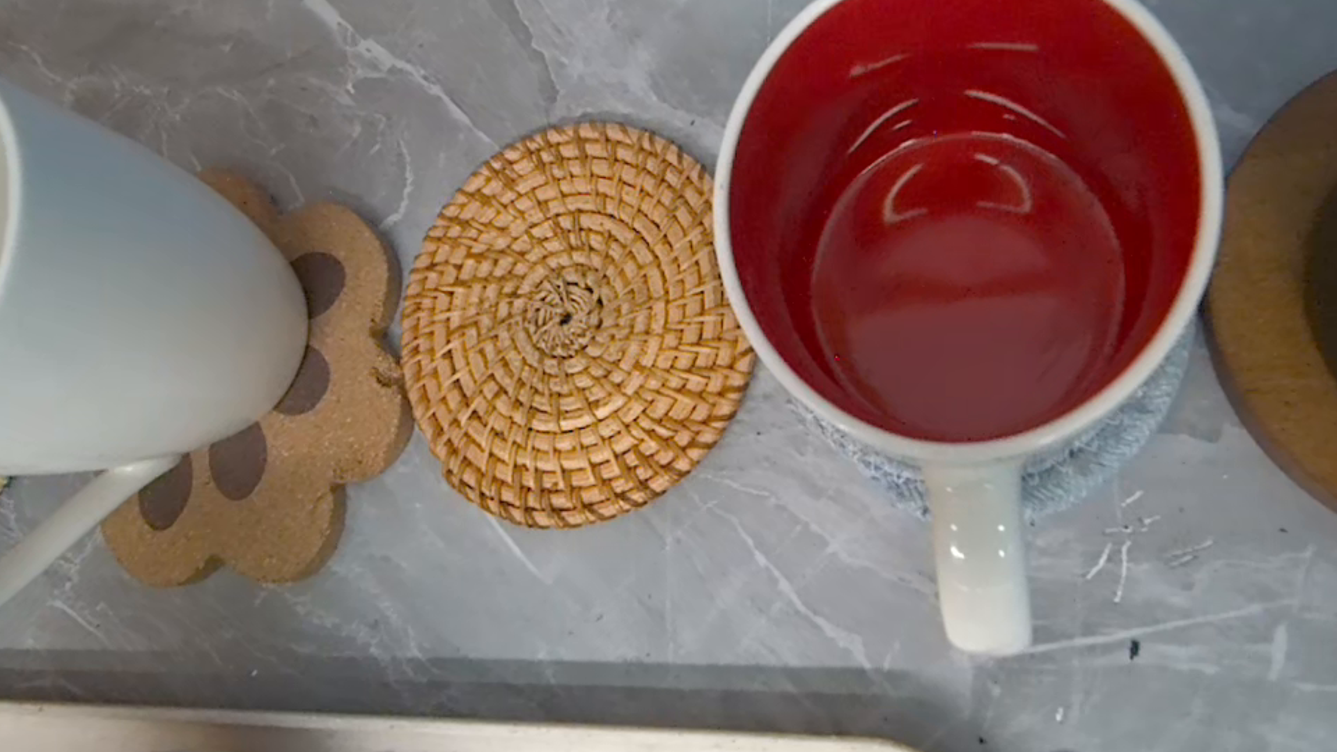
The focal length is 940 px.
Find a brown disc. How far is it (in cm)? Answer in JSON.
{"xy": [577, 351], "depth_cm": 26.0}
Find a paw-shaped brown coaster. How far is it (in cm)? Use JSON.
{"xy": [243, 508], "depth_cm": 27.3}
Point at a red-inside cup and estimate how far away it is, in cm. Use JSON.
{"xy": [967, 212], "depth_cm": 23.3}
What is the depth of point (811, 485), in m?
0.241
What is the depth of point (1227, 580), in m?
0.213
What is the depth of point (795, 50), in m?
0.175
